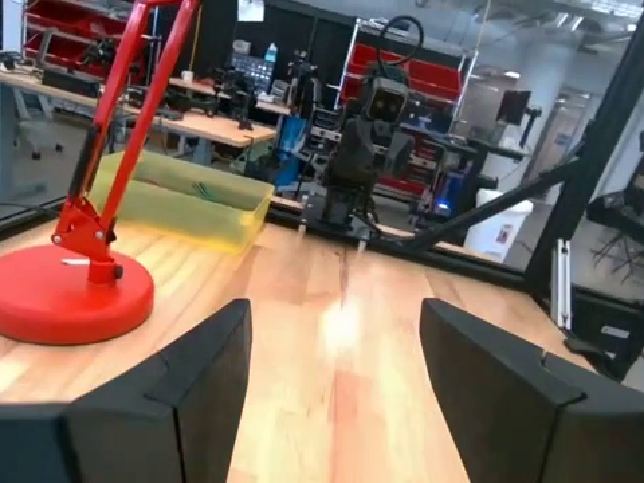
Question: Checking: how far is the spot at (164,158) from my camera right now (m)?
Answer: roughly 0.74 m

Question: The spot at (372,75) and the spot at (582,105): distance (m)?
Answer: roughly 4.17 m

Question: Give the depth of the spot at (582,105) relative to the camera. Answer in m.
Answer: roughly 3.98 m

Question: Can you tell how far the spot at (311,262) is from the camera (m)?
Answer: roughly 0.65 m

Question: Say whether the spot at (372,75) is located less than 1.5 m from the camera that shot this. (yes/no)
Answer: yes

Question: Quick sanity check: the spot at (236,70) more than 6 m out from the camera? (yes/no)
Answer: no

Question: Range to the spot at (439,99) (m)?
Answer: roughly 4.21 m

